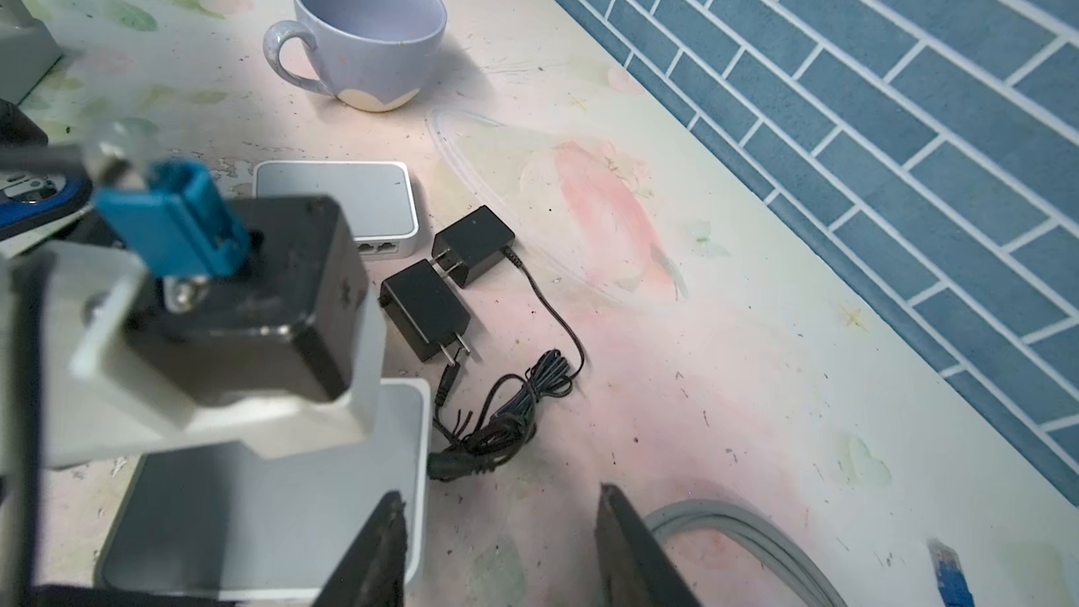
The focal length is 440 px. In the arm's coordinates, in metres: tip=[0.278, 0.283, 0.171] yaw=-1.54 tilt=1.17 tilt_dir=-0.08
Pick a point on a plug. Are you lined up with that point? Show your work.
Plug: pixel (469, 244)
Spot straight below the gripper: (408, 586)
Error right in the picture ≈ 0.019 m
Error up in the picture ≈ 0.183 m
Picture right, in the arm's axes = (cos(yaw), sin(yaw)) = (cos(-1.54), sin(-1.54)) = (0.031, -1.000)
Picture up, in the arm's axes = (-sin(yaw), cos(yaw)) = (1.000, 0.031)
Move = error right * picture right + error up * picture up = 0.019 * (0.031, -1.000) + 0.183 * (1.000, 0.031) = (0.184, -0.013) m
Goal = tip + move = (0.278, 0.283) + (0.184, -0.013) = (0.462, 0.270) m
Length of the move = sqrt(0.184^2 + (-0.013)^2) = 0.184 m
Lined up (within 0.02 m)? 0.184 >= 0.02, so no
